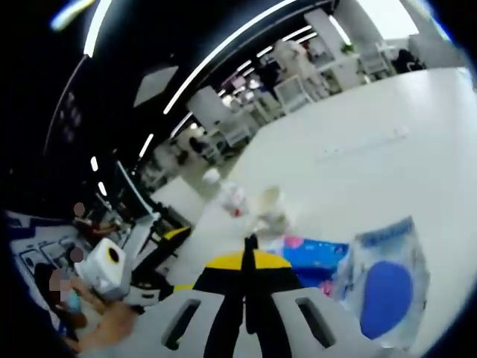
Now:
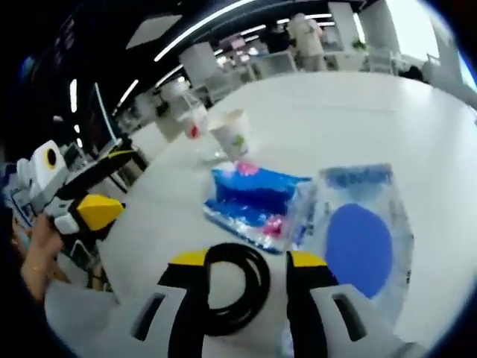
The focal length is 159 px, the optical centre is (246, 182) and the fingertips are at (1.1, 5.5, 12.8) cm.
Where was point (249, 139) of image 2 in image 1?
[288, 213]
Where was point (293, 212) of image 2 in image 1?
[337, 276]
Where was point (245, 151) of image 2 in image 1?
[287, 224]
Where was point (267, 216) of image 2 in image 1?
[318, 284]
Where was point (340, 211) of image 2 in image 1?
[373, 269]
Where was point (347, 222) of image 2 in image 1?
[379, 277]
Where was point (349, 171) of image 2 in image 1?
[379, 233]
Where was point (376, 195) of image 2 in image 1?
[401, 247]
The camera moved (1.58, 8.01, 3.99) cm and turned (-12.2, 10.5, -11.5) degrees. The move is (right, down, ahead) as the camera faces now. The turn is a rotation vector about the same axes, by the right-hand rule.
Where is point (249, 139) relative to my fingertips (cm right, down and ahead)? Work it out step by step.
In image 1: (288, 213)
Lens distortion: too large to triangulate
Depth ≈ 27.2 cm
Right of the camera ≈ 0.5 cm
Down from the camera ≈ -7.6 cm
From the fingertips = (right, down, depth) - fingertips = (0.5, -7.6, 27.2) - (1.1, 5.5, 12.8) = (-0.6, -13.1, 14.4) cm
Between the fingers? no
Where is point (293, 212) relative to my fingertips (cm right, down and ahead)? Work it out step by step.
In image 1: (337, 276)
Lens distortion: too large to triangulate
Depth ≈ 15.3 cm
Right of the camera ≈ 4.7 cm
Down from the camera ≈ 3.0 cm
From the fingertips = (right, down, depth) - fingertips = (4.7, 3.0, 15.3) - (1.1, 5.5, 12.8) = (3.6, -2.5, 2.5) cm
Between the fingers? no
